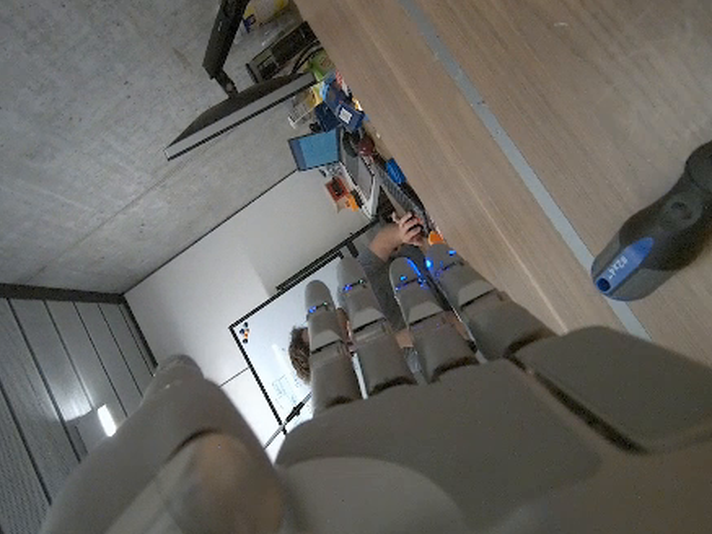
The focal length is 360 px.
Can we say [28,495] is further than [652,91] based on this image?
Yes

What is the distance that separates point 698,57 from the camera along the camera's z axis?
0.187 meters

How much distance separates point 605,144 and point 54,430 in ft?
6.910

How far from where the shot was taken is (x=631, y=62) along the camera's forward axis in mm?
207

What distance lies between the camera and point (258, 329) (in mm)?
1923

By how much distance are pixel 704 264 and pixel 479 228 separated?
193mm

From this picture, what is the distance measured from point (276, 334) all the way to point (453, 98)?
176.1cm

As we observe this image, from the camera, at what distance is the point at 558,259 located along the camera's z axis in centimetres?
35.9

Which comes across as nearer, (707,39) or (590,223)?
(707,39)

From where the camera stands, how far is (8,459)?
120.0cm

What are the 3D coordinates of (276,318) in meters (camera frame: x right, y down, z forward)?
(-0.451, 0.265, 1.946)

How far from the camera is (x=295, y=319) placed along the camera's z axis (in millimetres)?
1959

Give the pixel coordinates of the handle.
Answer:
[673, 228]

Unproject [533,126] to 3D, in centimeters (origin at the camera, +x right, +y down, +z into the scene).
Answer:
(11.8, -8.7, 27.6)

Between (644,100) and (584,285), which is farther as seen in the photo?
(584,285)

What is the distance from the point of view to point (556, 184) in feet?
0.980

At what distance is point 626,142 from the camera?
23.6 centimetres

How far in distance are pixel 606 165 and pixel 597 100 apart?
0.139 ft
